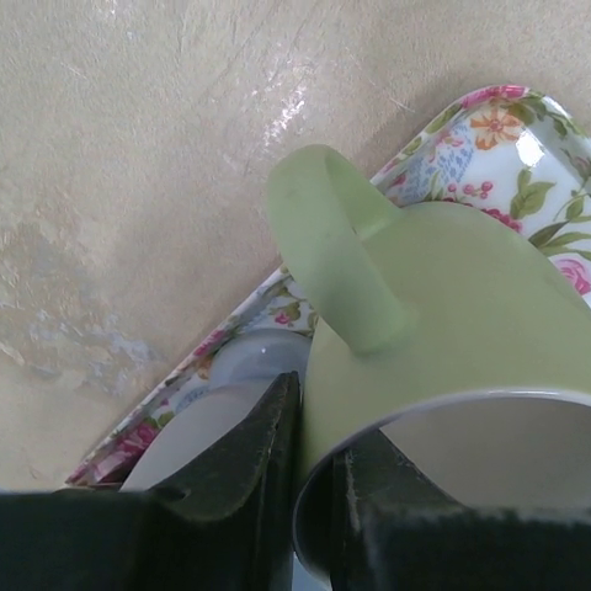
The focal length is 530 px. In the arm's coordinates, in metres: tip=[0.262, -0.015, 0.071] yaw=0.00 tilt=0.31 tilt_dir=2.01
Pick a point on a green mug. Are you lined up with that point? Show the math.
Green mug: pixel (467, 360)
Going straight down, the gripper lands at: (347, 274)
Offset right in the image ≈ 0.033 m
Offset up in the image ≈ 0.042 m (measured in the arm's xy plane; from this camera angle, the point appears below the landing spot)
Image right, in the arm's axes = (cos(yaw), sin(yaw)) = (cos(0.00), sin(0.00)) = (1.000, 0.000)
Image up, in the arm's axes = (-sin(yaw), cos(yaw)) = (0.000, 1.000)
Move = offset right × image right + offset up × image up = 0.033 × (1.000, 0.000) + 0.042 × (0.000, 1.000) = (0.033, 0.042) m
Target = tip + move = (0.262, -0.015) + (0.033, 0.042) = (0.295, 0.027) m
Distance to move = √(0.033² + 0.042²) = 0.053 m
Lined up (within 0.02 m)? 0.053 ≥ 0.02, so no
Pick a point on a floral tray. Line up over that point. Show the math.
Floral tray: pixel (502, 156)
Going straight down, the gripper lands at: (347, 274)
Offset right in the image ≈ 0.050 m
Offset up in the image ≈ 0.049 m
Image right, in the arm's axes = (cos(yaw), sin(yaw)) = (cos(0.00), sin(0.00)) = (1.000, 0.000)
Image up, in the arm's axes = (-sin(yaw), cos(yaw)) = (0.000, 1.000)
Move = offset right × image right + offset up × image up = 0.050 × (1.000, 0.000) + 0.049 × (0.000, 1.000) = (0.050, 0.049) m
Target = tip + move = (0.262, -0.015) + (0.050, 0.049) = (0.312, 0.034) m
Distance to move = √(0.050² + 0.049²) = 0.070 m
Lined up before the move (within 0.02 m)? 0.070 ≥ 0.02, so no
